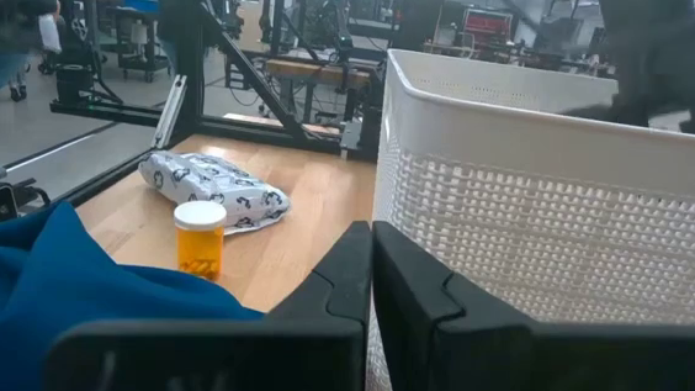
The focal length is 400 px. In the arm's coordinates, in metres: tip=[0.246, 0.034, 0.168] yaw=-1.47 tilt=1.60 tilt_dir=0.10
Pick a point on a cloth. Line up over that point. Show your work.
Cloth: at (32, 281)
Spot straight below the gripper: below the image
Error right in the image ~ -0.118 m
Error up in the image ~ 0.031 m
Image right, in the arm's axes = (cos(yaw), sin(yaw)) = (cos(-1.47), sin(-1.47)) = (0.101, -0.995)
Image up, in the arm's axes = (-sin(yaw), cos(yaw)) = (0.995, 0.101)
Move = error right * image right + error up * image up = -0.118 * (0.101, -0.995) + 0.031 * (0.995, 0.101) = (0.019, 0.121) m
Goal = tip + move = (0.246, 0.034) + (0.019, 0.121) = (0.265, 0.155) m
Distance to move = sqrt(0.019**2 + 0.121**2) = 0.122 m
Lined up before the move (within 0.02 m)? 0.122 >= 0.02, so no
